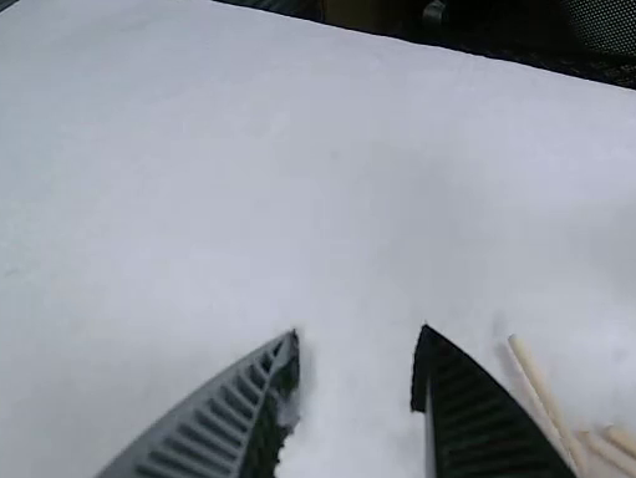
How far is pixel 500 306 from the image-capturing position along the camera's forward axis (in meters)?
0.27

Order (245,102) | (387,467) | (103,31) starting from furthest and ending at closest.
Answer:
(103,31), (245,102), (387,467)

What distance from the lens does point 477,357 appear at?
25.4 centimetres

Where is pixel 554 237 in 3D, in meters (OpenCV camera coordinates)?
(0.130, -0.001, 0.307)

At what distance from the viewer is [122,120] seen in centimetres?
38.7

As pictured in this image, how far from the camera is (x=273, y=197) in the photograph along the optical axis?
33.1 cm

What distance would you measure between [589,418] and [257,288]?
6.31 inches

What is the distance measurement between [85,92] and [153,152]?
0.09 m

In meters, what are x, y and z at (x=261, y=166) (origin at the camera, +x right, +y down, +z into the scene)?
(-0.035, -0.046, 0.352)

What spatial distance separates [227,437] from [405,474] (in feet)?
0.47

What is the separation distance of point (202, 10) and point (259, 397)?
1.559ft

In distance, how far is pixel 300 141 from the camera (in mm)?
372

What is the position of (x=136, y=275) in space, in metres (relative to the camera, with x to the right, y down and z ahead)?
(-0.093, 0.019, 0.289)

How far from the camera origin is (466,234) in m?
0.31

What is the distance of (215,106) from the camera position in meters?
0.40

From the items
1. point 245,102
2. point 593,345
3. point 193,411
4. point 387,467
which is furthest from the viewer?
point 245,102

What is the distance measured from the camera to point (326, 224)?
315 millimetres

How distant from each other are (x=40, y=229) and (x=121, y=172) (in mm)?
59

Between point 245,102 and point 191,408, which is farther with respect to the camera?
point 245,102

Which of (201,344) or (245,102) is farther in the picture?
(245,102)

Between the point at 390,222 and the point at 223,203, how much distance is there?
97 millimetres

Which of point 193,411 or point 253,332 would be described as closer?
point 193,411

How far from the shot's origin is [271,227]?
1.029ft
